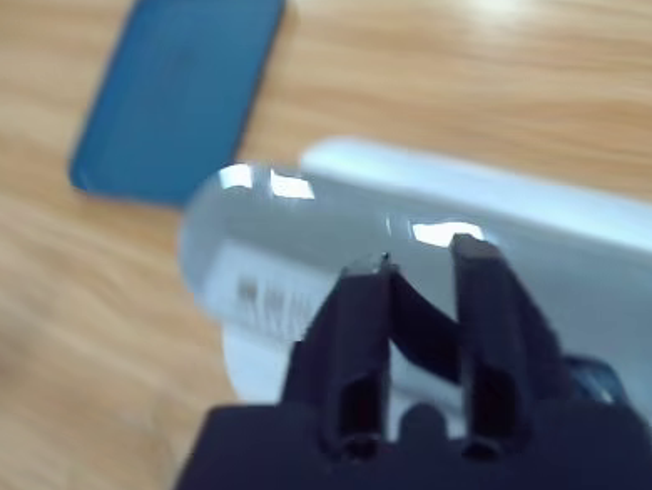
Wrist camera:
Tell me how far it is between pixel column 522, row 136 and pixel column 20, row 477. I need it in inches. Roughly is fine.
~19 inches.
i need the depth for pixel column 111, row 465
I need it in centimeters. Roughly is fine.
~40 centimeters.
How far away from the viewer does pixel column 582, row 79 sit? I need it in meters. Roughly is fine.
~0.35 meters.
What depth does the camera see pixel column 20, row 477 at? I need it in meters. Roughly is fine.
~0.43 meters.
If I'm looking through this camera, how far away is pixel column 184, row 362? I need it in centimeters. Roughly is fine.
~41 centimeters.
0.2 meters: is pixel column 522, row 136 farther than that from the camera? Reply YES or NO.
YES.
